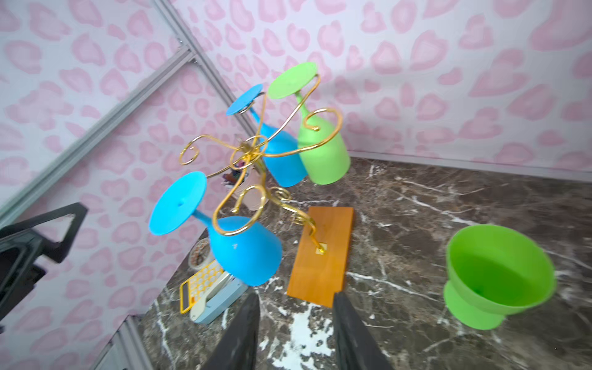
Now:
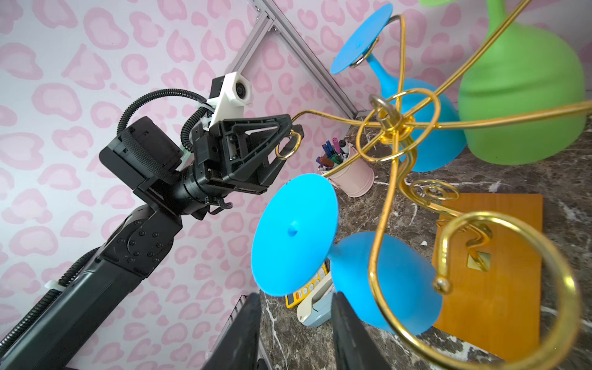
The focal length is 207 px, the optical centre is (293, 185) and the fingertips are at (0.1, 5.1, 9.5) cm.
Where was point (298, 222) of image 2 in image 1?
[185, 198]
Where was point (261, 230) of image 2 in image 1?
[160, 205]
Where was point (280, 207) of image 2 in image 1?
[175, 190]
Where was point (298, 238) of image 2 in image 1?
[182, 207]
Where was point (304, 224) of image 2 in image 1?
[188, 199]
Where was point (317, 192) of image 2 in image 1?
[198, 180]
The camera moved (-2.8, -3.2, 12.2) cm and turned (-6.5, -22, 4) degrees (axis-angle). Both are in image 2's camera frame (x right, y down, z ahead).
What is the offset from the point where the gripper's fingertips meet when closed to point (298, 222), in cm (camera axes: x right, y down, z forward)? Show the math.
Same point in image 1: (185, 198)
Lens distortion: small
Corrected for the turn = (185, 198) rotated by (6.5, 22, -4) degrees = (273, 178)
Disparity in y = 178 - 222 = -44 px
Pixels from centre = 178 - 185 = -7 px
Depth = (focal length × move down - pixels from centre × move ahead) / disparity = (207 × (-3.2) - (-7) × 12.2) / (-44) = (-662.4 - (-85.4)) / (-44) = -577 / (-44) = 13.1 cm
Right of the camera ≈ 0.3 cm
Down from the camera ≈ 2.1 cm
From the fingertips = (right, down, depth) - fingertips = (0.3, 2.1, 13.1) - (0.1, 5.1, 9.5) = (0.2, -3.0, 3.6) cm
Is that point where the fingertips would close? no
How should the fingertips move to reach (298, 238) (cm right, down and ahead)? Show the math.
Same point in image 1: (182, 207)
Lens distortion: small
Corrected for the turn = (182, 207) rotated by (6.5, 22, -4) degrees = (272, 186)
Disparity in y = 186 - 238 = -52 px
Pixels from centre = 186 - 185 = 1 px
Depth = (focal length × move down - pixels from centre × move ahead) / disparity = (207 × (-3.2) - 1 × 12.2) / (-52) = (-662.4 - 12.2) / (-52) = -674.6 / (-52) = 13.0 cm
Right of the camera ≈ 0.3 cm
Down from the camera ≈ 3.1 cm
From the fingertips = (right, down, depth) - fingertips = (0.3, 3.1, 13.0) - (0.1, 5.1, 9.5) = (0.2, -2.0, 3.5) cm
Is that point where the fingertips would close? no
